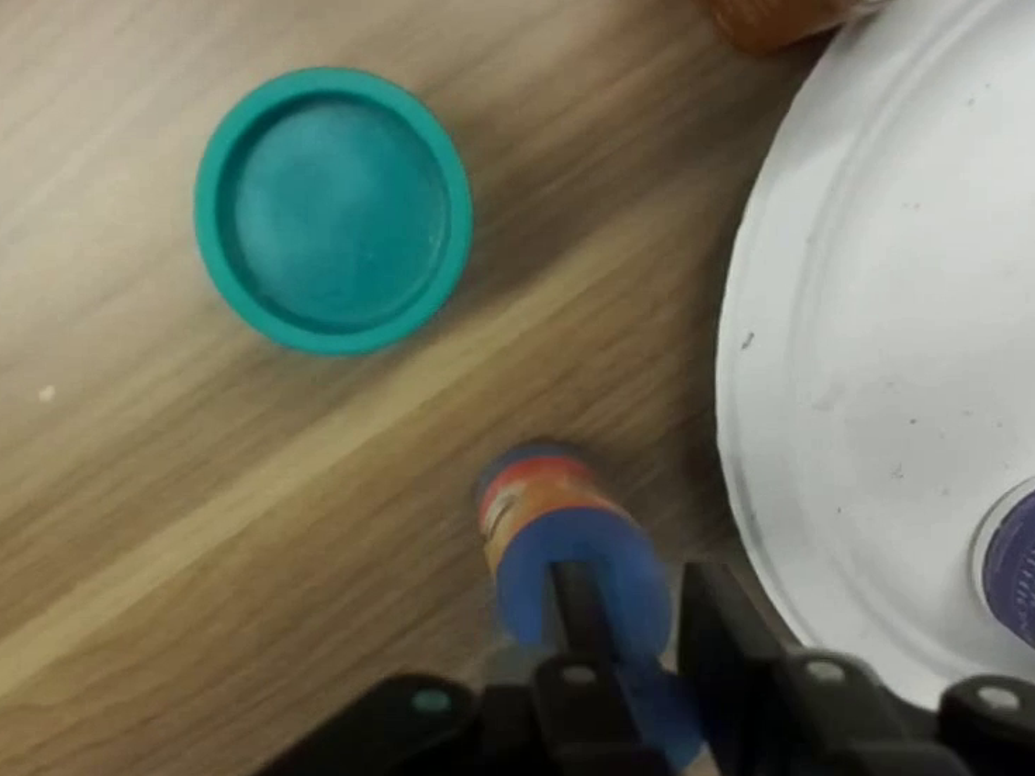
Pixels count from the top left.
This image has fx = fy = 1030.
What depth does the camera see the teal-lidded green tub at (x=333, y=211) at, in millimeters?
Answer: 193 mm
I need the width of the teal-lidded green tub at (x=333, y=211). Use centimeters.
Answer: 5.0 cm
